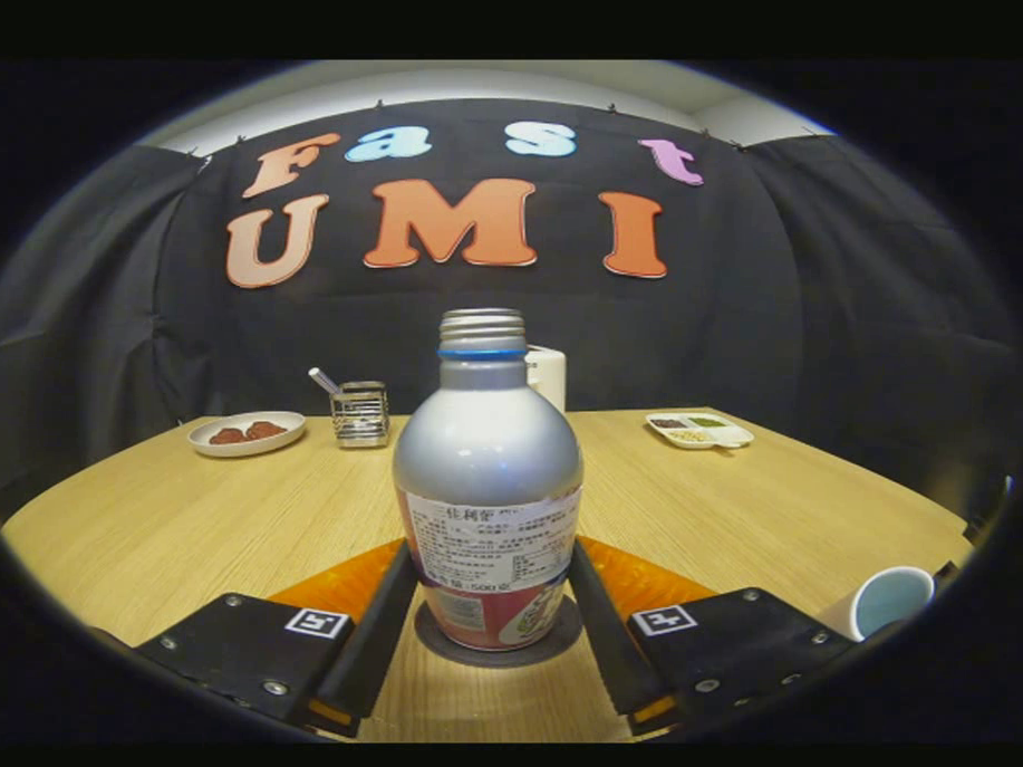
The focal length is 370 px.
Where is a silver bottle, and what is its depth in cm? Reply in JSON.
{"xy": [489, 450], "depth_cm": 9.8}
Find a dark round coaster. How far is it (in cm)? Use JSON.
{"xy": [474, 657], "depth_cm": 13.7}
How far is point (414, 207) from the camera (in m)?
0.63
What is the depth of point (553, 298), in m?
0.70
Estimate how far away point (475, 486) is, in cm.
9.7
